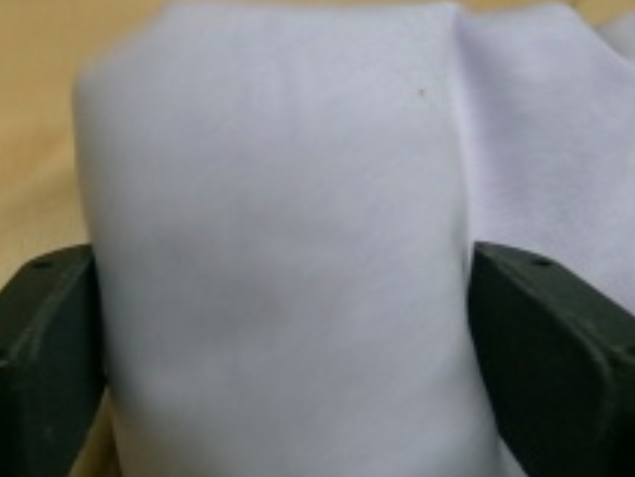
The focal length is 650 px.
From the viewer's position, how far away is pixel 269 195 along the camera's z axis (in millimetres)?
95

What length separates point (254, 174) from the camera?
0.10m

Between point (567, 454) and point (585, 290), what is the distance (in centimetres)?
2.3

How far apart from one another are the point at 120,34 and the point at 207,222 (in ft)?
0.31

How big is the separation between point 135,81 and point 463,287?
0.06 meters

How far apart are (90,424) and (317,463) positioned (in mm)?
32

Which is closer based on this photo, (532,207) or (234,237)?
(234,237)

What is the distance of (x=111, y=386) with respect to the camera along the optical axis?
3.60 inches

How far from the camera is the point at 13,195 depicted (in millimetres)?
129

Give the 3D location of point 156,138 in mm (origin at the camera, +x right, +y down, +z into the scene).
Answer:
(-24, -15, 95)

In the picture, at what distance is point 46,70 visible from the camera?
150 millimetres

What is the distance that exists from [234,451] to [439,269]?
40mm

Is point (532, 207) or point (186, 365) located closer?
point (186, 365)

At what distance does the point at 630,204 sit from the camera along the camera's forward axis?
0.16m

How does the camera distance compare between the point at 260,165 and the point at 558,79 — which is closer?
the point at 260,165

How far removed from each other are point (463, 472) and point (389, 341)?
20 millimetres

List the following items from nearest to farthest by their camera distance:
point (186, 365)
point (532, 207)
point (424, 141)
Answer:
point (186, 365) < point (424, 141) < point (532, 207)

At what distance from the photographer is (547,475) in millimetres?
83

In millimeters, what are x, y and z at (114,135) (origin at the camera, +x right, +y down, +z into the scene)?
(-31, -16, 95)

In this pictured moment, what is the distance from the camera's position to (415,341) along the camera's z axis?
9.4 centimetres

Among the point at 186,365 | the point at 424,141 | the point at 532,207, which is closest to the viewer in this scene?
the point at 186,365

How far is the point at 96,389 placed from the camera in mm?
90

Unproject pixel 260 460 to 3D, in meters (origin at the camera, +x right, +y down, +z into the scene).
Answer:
(-0.008, 0.030, 0.085)
